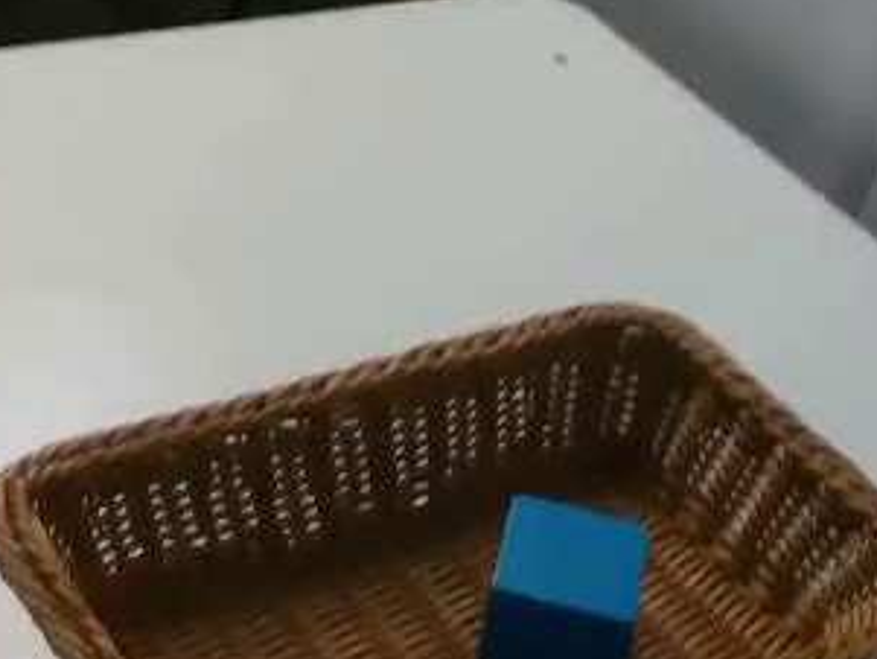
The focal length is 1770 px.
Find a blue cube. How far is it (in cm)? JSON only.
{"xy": [569, 572], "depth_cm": 59.7}
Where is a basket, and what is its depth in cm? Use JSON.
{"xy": [252, 572], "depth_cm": 64.7}
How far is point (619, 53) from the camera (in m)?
1.042
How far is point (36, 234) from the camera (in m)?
0.796
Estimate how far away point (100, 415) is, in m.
0.711
